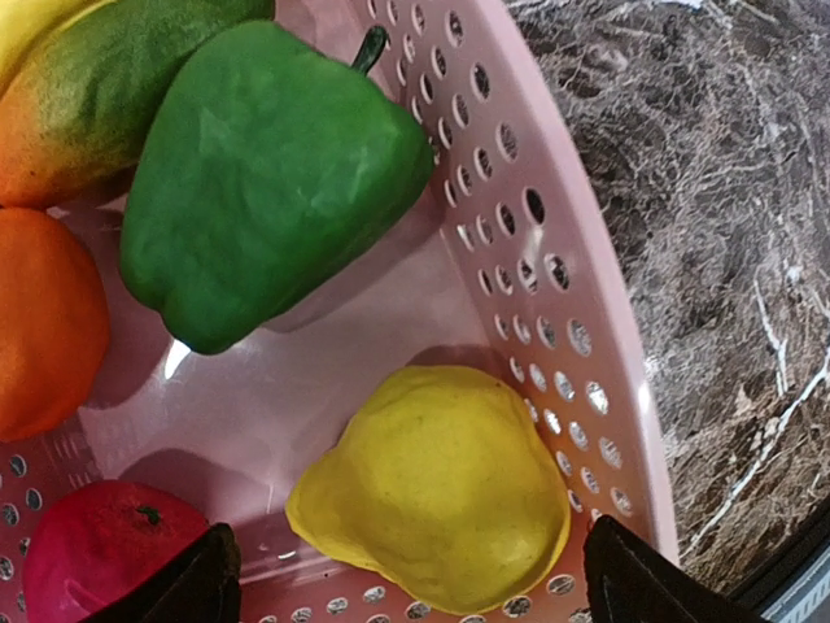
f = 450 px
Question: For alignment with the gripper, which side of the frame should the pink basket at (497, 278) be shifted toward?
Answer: Left

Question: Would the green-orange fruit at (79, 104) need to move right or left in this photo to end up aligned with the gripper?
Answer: Right

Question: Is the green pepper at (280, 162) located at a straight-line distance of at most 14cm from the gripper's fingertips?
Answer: Yep

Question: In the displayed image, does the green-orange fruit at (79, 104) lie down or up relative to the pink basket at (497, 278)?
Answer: Up

